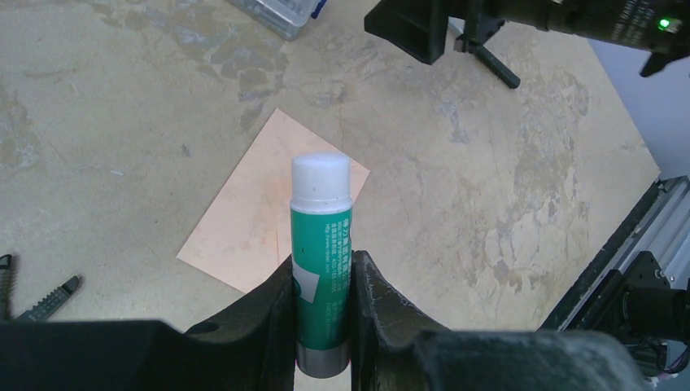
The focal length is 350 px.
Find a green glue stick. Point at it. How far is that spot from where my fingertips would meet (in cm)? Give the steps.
Where the fingertips would meet: pixel (331, 256), depth ~ 14.8 cm
Green glue stick: pixel (322, 243), depth ~ 10.5 cm
Forward = object depth - fingertip depth = 10.5 - 14.8 = -4.3 cm
Right of the fingertips ~ 0.0 cm
Down from the fingertips ~ -1.1 cm
Distance = sqrt(forward**2 + right**2 + down**2) = sqrt((-4.3)**2 + 0.0**2 + (-1.1)**2) = 4.4 cm
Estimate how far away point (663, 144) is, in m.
0.594
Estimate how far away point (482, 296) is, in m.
0.394
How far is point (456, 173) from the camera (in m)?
0.411
